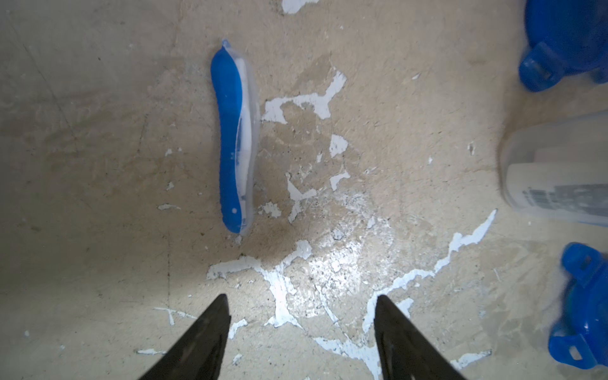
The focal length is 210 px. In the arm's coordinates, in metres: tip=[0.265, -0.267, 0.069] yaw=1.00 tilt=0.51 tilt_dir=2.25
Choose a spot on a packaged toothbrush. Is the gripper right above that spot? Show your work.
Packaged toothbrush: at (233, 79)
Going straight down, the gripper lands at: (288, 265)
Gap right in the picture ≈ -0.035 m
Gap up in the picture ≈ 0.110 m
Picture right, in the arm's axes = (cos(yaw), sin(yaw)) = (cos(1.00), sin(1.00)) = (0.540, 0.841)
Picture up, in the arm's axes = (-sin(yaw), cos(yaw)) = (-0.841, 0.540)
Move = gap right · picture right + gap up · picture up = -0.035 · (0.540, 0.841) + 0.110 · (-0.841, 0.540) = (-0.111, 0.030) m
Goal = tip + move = (0.265, -0.267) + (-0.111, 0.030) = (0.154, -0.237) m
Distance to move = √((-0.111)² + 0.030²) = 0.115 m
Lined up (within 0.02 m)? 0.115 ≥ 0.02, so no
